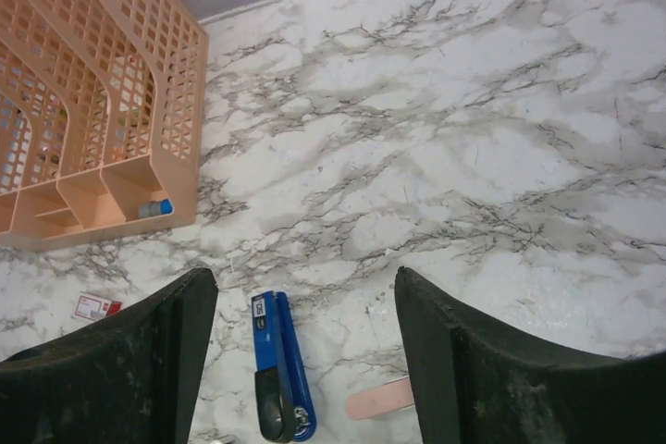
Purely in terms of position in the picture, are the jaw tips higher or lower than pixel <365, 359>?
higher
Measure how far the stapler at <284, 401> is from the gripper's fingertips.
26.2 centimetres
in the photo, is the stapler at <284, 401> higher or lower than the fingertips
lower
